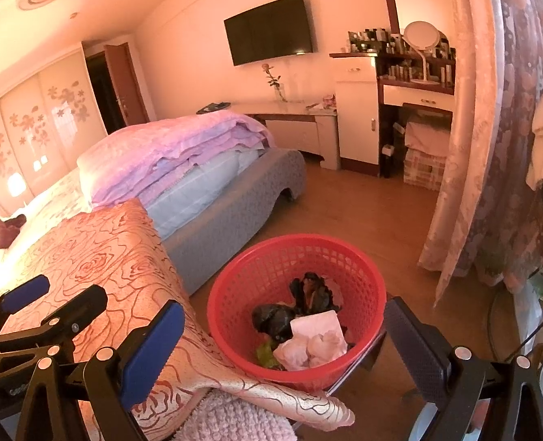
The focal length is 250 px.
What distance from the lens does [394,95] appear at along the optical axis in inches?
43.05

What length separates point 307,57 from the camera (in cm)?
167.5

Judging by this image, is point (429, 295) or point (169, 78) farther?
point (169, 78)

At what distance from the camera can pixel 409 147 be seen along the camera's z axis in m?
1.27

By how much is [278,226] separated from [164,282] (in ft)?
3.29

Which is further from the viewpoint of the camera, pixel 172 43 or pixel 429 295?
pixel 172 43

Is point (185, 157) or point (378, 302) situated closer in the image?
point (378, 302)

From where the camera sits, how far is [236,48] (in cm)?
194.7

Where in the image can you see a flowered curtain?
(502, 129)

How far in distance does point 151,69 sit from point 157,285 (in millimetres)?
4283

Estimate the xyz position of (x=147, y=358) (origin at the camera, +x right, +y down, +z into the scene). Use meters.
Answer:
(-0.045, 0.048, 0.071)

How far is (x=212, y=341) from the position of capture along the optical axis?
0.25m

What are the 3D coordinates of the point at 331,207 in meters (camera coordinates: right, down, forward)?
(0.321, -0.071, 1.311)

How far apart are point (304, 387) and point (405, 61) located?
1666 millimetres

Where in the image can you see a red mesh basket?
(246, 291)

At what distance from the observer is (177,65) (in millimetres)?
2749

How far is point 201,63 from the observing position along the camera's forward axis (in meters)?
2.46

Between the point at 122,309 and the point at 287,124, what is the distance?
1688 millimetres

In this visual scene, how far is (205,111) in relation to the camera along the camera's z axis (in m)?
2.40
